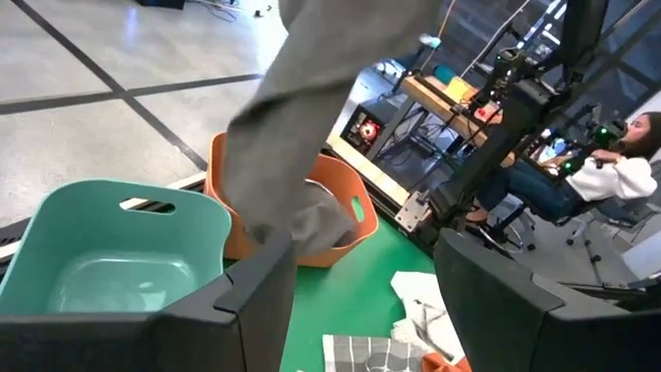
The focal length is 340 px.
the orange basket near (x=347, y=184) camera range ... 27 inches
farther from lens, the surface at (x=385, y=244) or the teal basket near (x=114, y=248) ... The surface at (x=385, y=244)
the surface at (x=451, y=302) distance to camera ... 4 inches
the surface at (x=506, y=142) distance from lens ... 24 inches
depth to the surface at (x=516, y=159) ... 86 inches
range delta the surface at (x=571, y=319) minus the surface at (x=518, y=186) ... -84 inches
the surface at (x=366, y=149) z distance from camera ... 94 inches
